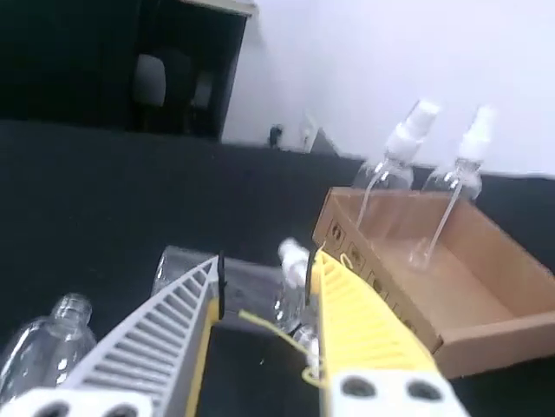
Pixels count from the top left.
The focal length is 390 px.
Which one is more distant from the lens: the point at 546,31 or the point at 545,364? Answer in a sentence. Of the point at 546,31 and the point at 545,364, the more distant from the viewpoint is the point at 546,31.
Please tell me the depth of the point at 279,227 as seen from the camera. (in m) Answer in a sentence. The camera's distance to the point at 279,227 comes out to 0.364 m.
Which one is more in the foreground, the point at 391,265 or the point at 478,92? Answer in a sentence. Of the point at 478,92 and the point at 391,265, the one nearer the lens is the point at 391,265.
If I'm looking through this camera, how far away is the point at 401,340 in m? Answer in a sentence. Measured from the camera, the point at 401,340 is 0.091 m away.
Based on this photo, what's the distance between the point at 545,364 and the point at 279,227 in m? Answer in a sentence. The vector from the point at 545,364 to the point at 279,227 has a length of 0.239 m.
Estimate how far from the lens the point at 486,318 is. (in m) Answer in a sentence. From the look of it, the point at 486,318 is 0.333 m from the camera.
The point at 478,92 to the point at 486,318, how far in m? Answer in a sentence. The direct distance between the point at 478,92 and the point at 486,318 works out to 0.645 m.
